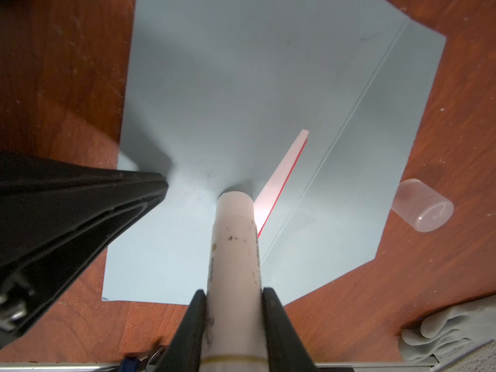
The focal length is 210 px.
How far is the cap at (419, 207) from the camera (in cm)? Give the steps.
True size ~ 2.6 cm
Opposite edges: (409, 224), (432, 189)
Size in pixels = sqrt((432 - 409)**2 + (224 - 189)**2) = 42 px
Distance = focal length * true size / size in pixels = 210 * 2.6 / 42 = 13.0 cm
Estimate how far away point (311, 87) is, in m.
0.104
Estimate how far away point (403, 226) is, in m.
0.173
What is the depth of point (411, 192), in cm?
14.0
